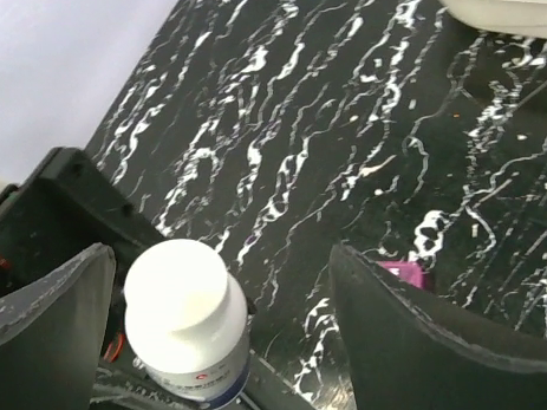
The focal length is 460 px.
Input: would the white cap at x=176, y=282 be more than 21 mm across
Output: Yep.
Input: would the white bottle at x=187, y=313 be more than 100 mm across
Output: Nope.
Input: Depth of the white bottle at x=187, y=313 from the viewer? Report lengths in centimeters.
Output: That's 16.7 cm.
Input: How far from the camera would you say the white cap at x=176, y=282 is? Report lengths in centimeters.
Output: It's 17.1 cm away.
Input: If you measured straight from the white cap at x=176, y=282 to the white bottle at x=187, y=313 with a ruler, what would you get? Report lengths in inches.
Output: That's roughly 0.5 in.
